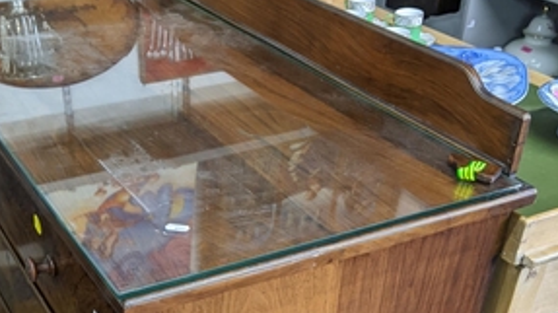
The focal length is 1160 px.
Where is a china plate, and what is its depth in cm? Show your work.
Pixel: (494, 70)
Edge pixels: (436, 45), (527, 90)
Size in the image = √((527 - 436)² + (90 - 45)²) = 102 px
Actual size ≈ 20.0 cm
Distance = focal length · actual size / size in the image = 1160 · 20.0 / 102 = 227.5 cm
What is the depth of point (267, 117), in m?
1.983
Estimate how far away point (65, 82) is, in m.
2.105
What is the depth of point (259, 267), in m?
1.691
